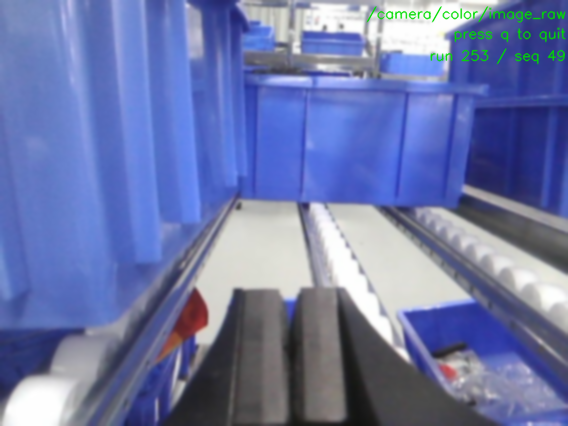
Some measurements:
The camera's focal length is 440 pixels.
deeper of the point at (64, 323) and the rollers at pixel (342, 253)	the rollers at pixel (342, 253)
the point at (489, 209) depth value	570 mm
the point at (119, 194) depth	208 mm
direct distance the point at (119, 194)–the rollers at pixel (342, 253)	242 mm
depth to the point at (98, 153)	193 mm
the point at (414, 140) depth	599 mm
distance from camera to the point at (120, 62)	194 mm
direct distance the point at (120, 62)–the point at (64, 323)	121 mm
